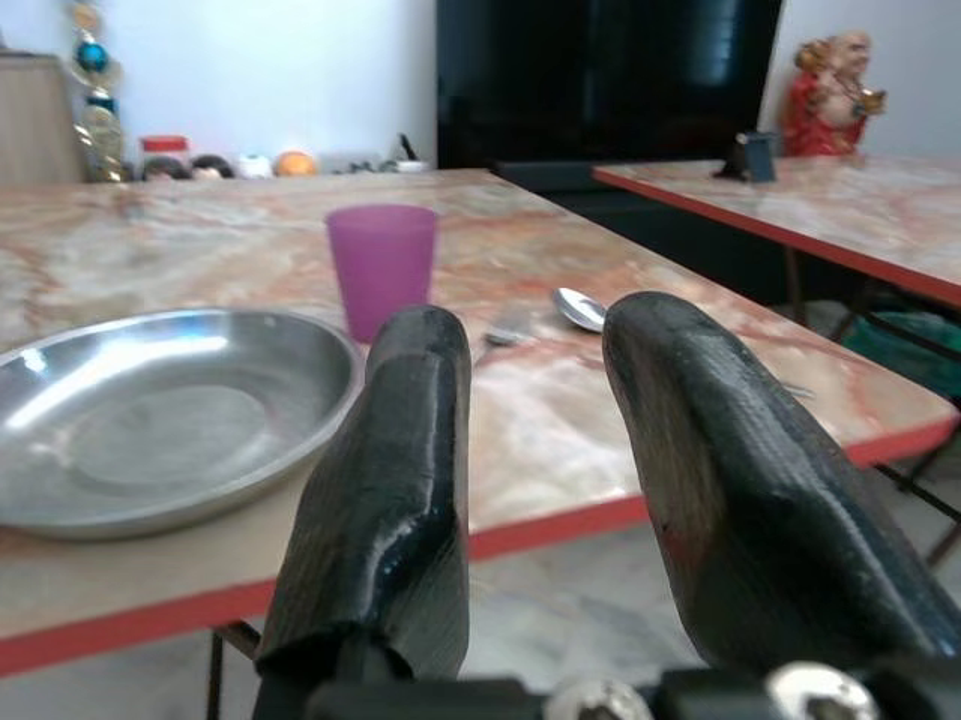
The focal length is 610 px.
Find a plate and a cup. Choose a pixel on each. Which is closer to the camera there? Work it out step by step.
Plate: pixel (147, 423), depth ≈ 29.7 cm
Cup: pixel (385, 266), depth ≈ 36.5 cm
Depths: 29.7 < 36.5
Answer: plate
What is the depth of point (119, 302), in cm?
45.5
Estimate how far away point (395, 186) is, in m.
0.92
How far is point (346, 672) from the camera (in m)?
0.06
